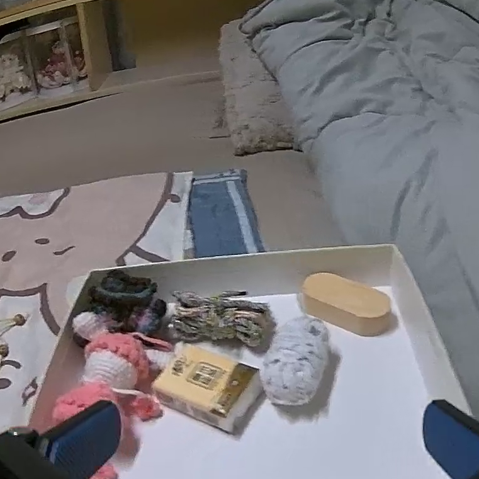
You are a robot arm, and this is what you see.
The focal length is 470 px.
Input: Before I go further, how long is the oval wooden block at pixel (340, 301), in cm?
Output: 9.1cm
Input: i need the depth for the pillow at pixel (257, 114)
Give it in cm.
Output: 81.3cm
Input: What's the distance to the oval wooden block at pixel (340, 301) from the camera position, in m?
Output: 0.437m
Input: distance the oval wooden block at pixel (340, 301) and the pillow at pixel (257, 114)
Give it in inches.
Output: 20.1in
